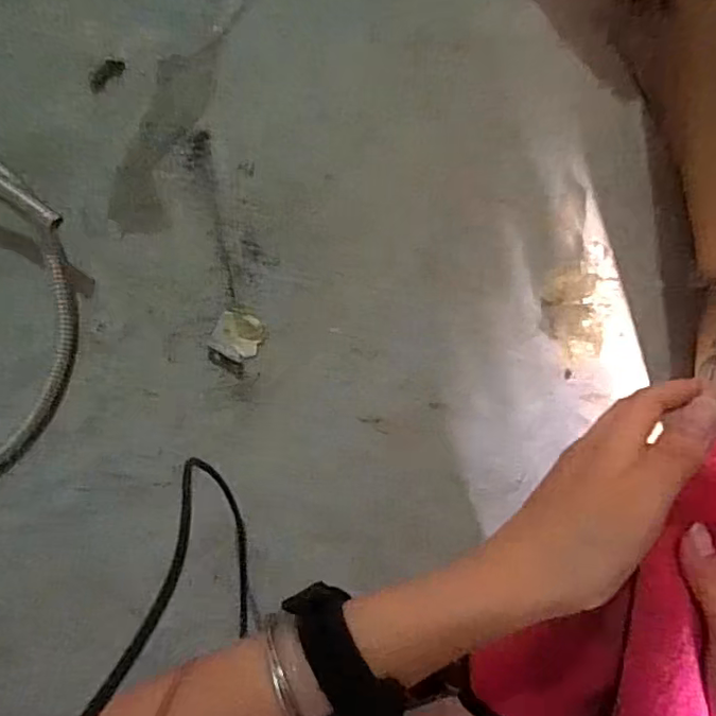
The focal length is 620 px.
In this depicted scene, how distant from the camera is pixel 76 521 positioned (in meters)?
0.50

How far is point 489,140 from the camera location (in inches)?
20.77

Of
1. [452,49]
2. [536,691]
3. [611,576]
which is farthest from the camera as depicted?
[452,49]

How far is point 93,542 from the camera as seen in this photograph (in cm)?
49.0

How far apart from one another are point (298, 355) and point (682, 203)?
311mm

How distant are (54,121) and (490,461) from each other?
0.47 meters

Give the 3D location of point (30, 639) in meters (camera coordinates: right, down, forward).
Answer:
(-0.266, 0.228, 0.472)

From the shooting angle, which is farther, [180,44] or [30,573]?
[180,44]

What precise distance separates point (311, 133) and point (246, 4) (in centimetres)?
12.4

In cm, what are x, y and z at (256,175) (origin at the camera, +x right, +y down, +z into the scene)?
(-8.8, -15.2, 52.7)

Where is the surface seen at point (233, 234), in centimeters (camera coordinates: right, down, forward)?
(-10.6, -10.2, 51.9)

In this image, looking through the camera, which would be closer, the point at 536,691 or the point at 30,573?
the point at 536,691

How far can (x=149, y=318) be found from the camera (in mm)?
519

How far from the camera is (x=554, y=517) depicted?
0.27 metres

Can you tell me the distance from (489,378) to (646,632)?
0.732 ft

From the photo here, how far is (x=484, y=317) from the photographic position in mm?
505

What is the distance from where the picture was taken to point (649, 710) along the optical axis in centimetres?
30.6

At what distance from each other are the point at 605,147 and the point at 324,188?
0.22 metres

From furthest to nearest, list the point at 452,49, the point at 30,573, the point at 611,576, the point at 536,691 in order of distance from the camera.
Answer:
the point at 452,49, the point at 30,573, the point at 536,691, the point at 611,576

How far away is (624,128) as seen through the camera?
0.51m

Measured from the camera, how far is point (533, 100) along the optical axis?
0.53m

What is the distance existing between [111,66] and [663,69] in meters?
0.44

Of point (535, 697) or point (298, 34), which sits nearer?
point (535, 697)
